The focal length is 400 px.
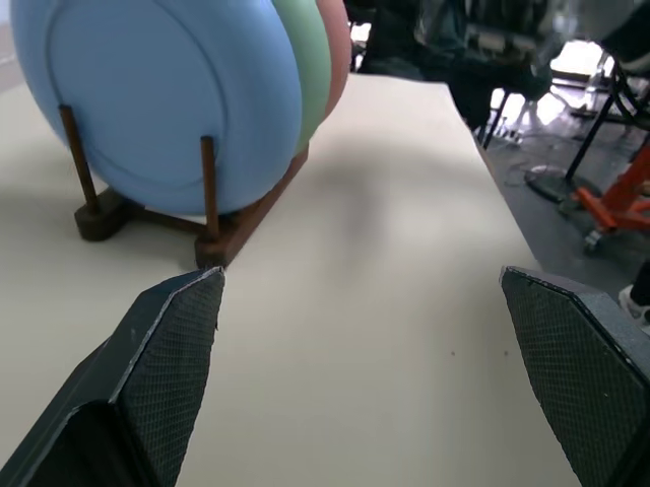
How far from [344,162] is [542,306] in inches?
14.63

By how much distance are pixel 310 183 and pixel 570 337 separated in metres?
0.336

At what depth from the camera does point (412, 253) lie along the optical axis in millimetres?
323

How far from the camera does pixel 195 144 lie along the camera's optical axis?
0.767 feet

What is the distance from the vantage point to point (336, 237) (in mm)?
327

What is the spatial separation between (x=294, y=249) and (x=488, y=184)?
0.258 metres

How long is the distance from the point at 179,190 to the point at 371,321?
0.496 feet

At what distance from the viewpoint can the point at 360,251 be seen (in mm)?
316

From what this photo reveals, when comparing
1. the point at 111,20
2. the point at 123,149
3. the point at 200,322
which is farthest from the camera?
the point at 123,149

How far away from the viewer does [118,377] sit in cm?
5.8

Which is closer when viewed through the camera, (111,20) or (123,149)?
(111,20)

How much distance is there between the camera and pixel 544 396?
83 mm

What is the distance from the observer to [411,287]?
288 mm

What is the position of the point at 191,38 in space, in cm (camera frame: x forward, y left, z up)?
(19.5, 6.6, 10.4)

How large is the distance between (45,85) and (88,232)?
99 mm

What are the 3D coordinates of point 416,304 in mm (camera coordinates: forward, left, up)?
(274, -63, -40)

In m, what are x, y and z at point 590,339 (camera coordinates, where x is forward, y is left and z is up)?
(0.068, -0.046, -0.016)

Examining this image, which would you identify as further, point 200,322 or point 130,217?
point 130,217

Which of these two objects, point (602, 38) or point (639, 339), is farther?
point (602, 38)

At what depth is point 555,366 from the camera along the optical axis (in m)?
0.079

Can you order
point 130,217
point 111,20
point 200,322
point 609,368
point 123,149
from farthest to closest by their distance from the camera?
point 130,217
point 123,149
point 111,20
point 200,322
point 609,368

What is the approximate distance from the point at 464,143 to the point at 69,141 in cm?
46.1

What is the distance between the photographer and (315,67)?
0.271 m
